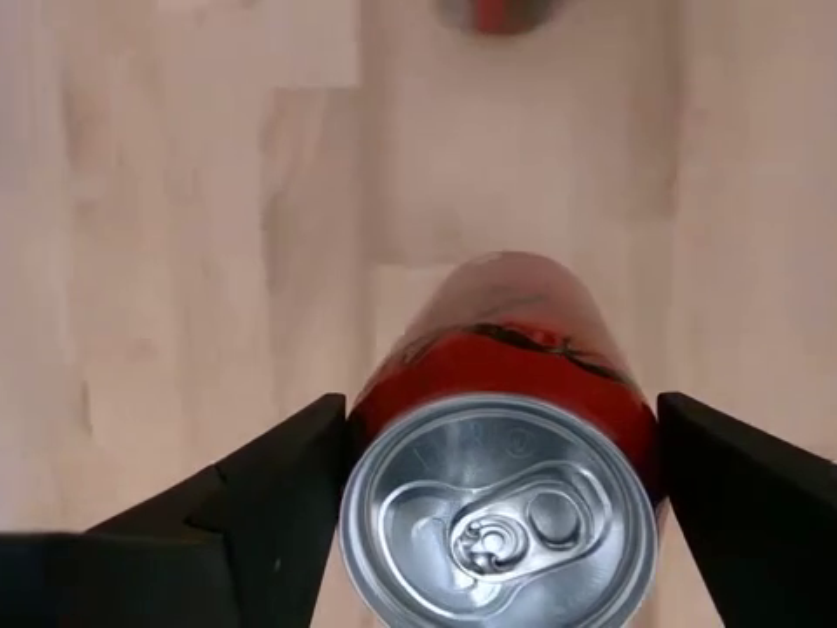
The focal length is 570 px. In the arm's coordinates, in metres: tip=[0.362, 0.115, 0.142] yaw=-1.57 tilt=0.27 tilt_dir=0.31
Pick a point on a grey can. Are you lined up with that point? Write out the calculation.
Grey can: at (501, 531)
Spot straight below the gripper: (513, 413)
Error right in the picture: about -0.002 m
Error up in the picture: about -0.014 m
Picture right, in the arm's axes = (cos(yaw), sin(yaw)) = (cos(-1.57), sin(-1.57)) = (0.001, -1.000)
Picture up, in the arm's axes = (-sin(yaw), cos(yaw)) = (1.000, 0.001)
Move = error right * picture right + error up * picture up = -0.002 * (0.001, -1.000) + (-0.014) * (1.000, 0.001) = (-0.014, 0.002) m
New position = tip + move = (0.362, 0.115) + (-0.014, 0.002) = (0.348, 0.117) m
Length of the move = sqrt((-0.014)^2 + 0.002^2) = 0.014 m
Lined up (within 0.02 m)? 0.014 < 0.02, so yes
